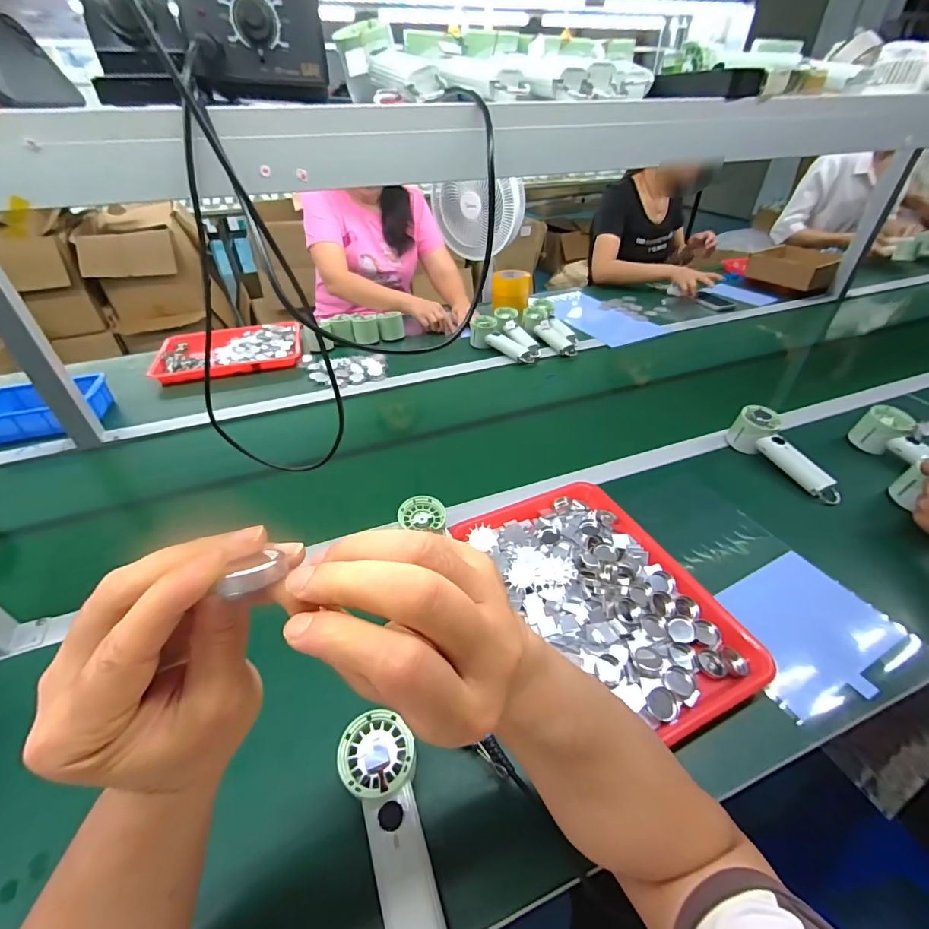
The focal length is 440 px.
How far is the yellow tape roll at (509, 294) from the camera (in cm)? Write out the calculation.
Endpoints: (518, 270), (518, 311)
Actual size: about 12.8 cm
Size in the image = 311 - 270 = 41 px
Depth = focal length * actual size / size in the image = 440 * 12.8 / 41 = 137.4 cm
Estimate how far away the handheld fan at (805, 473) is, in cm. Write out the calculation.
Endpoints: (727, 429), (840, 498)
Actual size: about 21.5 cm
Size in the image = sqrt((840 - 727)^2 + (498 - 429)^2) = 132 px
Depth = focal length * actual size / size in the image = 440 * 21.5 / 132 = 71.7 cm
